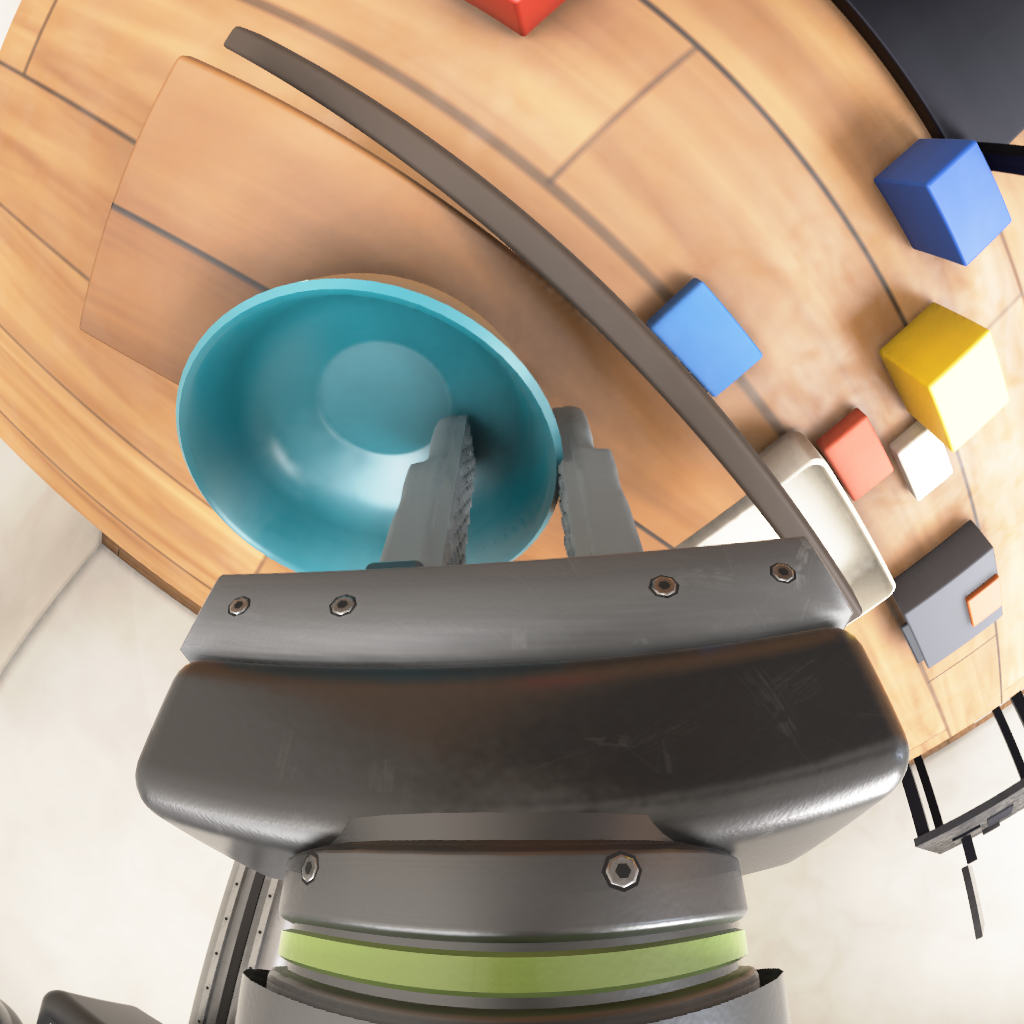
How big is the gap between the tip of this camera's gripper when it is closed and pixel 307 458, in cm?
7.6

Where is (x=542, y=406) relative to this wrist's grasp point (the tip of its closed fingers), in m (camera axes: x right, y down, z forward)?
(0.007, 0.000, -0.047)

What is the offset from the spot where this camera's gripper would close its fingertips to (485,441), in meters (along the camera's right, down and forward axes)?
(-0.009, 0.001, 0.002)

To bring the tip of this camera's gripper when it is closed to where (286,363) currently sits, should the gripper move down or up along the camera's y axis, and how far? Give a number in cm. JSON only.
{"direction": "up", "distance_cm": 2.3}

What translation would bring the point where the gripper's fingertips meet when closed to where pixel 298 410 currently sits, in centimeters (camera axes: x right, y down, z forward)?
(-7.5, -1.0, -0.6)

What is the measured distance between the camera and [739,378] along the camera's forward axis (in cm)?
22.7

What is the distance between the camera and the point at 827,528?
0.273 meters

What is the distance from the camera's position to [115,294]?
121mm

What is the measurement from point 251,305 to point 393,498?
100mm

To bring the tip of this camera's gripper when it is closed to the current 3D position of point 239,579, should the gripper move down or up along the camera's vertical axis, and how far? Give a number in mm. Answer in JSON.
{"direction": "down", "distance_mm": 38}

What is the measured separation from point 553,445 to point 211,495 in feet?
0.361

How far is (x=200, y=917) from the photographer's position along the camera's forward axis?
98.4cm

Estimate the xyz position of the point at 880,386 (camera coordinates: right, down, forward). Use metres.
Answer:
(0.209, -0.071, 0.215)

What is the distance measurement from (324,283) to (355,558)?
108 millimetres

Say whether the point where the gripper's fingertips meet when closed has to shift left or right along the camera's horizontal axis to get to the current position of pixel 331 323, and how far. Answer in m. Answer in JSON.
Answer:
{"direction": "left", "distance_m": 0.054}

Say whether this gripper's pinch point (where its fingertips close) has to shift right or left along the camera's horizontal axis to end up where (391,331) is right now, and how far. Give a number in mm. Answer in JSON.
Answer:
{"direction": "left", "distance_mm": 37}

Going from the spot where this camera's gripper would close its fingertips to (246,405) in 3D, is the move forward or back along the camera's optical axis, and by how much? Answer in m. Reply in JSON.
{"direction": "back", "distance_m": 0.019}

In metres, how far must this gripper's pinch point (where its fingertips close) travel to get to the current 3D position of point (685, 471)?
0.087

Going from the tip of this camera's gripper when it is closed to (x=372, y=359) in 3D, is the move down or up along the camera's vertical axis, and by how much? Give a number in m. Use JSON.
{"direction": "up", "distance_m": 0.024}

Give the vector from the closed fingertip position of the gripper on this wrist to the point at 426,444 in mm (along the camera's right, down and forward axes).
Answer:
(-31, 1, 11)
